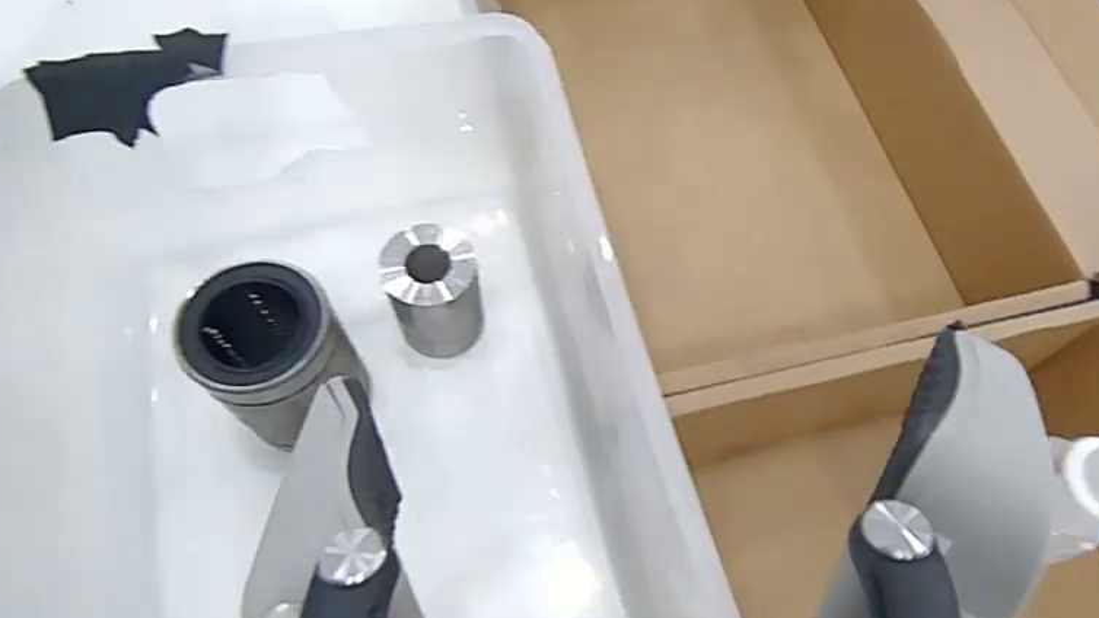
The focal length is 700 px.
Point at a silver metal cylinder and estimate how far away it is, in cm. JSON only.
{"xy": [426, 268], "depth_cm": 28.4}
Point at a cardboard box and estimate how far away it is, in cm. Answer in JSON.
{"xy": [860, 108], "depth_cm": 40.5}
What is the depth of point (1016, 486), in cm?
9.1
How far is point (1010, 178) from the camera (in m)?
0.32
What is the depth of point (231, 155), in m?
0.28
